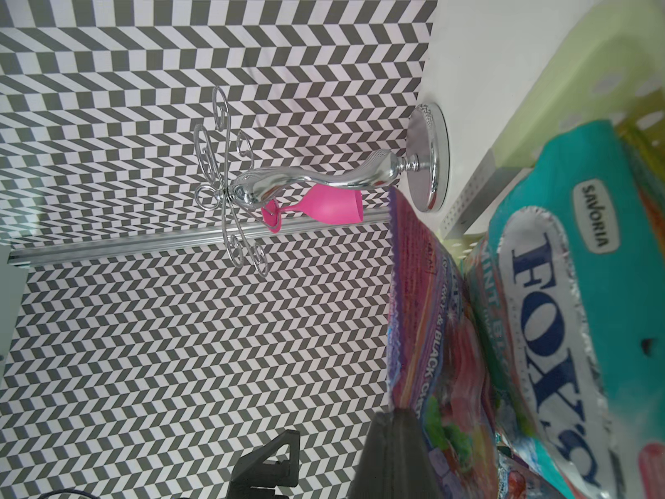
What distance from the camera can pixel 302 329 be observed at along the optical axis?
2.424 ft

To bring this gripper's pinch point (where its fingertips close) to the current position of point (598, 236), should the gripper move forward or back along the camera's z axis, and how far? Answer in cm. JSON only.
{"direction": "back", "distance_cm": 2.0}

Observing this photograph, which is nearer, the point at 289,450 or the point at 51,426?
the point at 289,450

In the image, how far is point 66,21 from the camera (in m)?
0.38

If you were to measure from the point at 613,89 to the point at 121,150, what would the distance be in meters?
0.67

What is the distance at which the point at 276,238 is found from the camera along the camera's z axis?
810mm

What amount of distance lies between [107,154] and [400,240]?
0.64 metres

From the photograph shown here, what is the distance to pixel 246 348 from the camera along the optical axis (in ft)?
2.40

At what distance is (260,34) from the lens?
15.44 inches

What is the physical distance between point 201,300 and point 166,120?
0.42 metres

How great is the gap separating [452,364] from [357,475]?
66 millimetres

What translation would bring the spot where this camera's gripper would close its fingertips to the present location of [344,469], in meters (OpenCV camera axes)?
(0.015, 0.436, 0.558)

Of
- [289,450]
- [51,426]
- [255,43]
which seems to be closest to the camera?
[289,450]

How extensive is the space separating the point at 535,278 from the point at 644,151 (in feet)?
0.15

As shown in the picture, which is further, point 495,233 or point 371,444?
point 495,233

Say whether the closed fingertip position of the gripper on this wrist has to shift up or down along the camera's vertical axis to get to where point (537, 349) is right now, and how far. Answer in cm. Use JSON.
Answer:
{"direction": "up", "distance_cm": 2.1}

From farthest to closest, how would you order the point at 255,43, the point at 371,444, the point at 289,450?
1. the point at 255,43
2. the point at 289,450
3. the point at 371,444

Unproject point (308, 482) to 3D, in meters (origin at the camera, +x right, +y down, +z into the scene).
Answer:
(-0.054, 0.510, 0.646)

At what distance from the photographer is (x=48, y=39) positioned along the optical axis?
0.40 metres

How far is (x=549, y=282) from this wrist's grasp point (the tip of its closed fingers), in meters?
0.07

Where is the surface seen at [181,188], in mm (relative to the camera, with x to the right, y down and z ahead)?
(-316, -120, 660)

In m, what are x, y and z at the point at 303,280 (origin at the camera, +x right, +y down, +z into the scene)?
(-0.070, 0.080, 0.772)

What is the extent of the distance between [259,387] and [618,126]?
77.0cm

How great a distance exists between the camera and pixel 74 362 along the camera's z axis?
74.7 centimetres

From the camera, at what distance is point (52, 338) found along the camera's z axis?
2.514 ft

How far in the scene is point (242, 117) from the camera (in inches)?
19.90

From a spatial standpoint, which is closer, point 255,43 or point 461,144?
point 461,144
